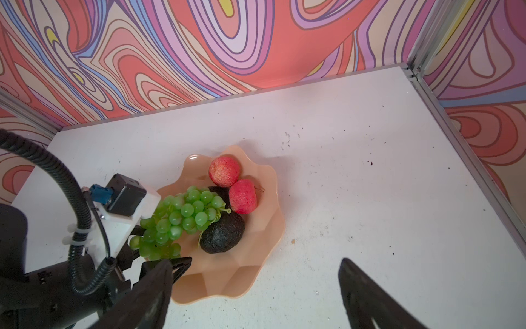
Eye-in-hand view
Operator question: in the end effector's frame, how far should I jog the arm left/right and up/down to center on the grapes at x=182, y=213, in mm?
Move the gripper 104mm left and 101mm down.
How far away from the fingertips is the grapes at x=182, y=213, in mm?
Distance is 212mm.
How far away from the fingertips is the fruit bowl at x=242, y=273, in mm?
Distance is 219mm.
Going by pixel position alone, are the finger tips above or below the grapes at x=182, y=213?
In the photo, the finger tips are below the grapes at x=182, y=213.
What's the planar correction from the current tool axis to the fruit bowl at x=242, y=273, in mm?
Shift 16mm left and 182mm down.
